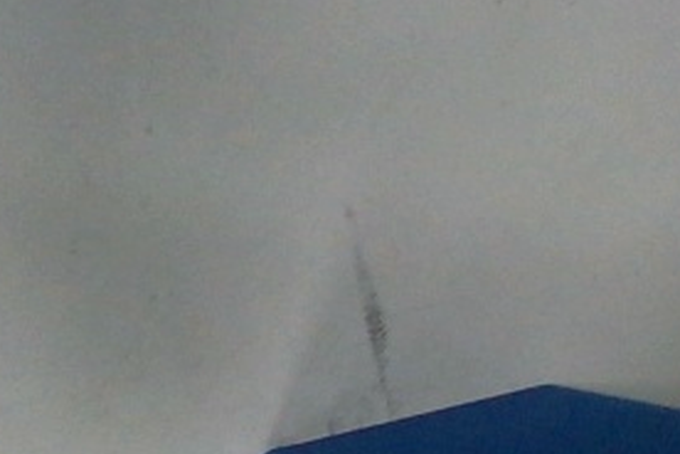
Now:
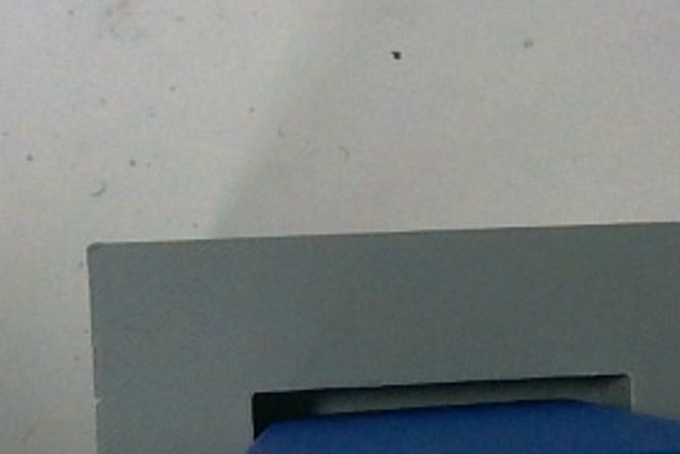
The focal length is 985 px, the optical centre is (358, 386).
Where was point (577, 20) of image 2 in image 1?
out of view
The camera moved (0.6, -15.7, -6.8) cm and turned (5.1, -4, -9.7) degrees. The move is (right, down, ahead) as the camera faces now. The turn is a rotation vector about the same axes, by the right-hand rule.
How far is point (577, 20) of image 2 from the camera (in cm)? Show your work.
Match in image 1: out of view, so can't triangulate
Depth by eye ≈ 21.3 cm
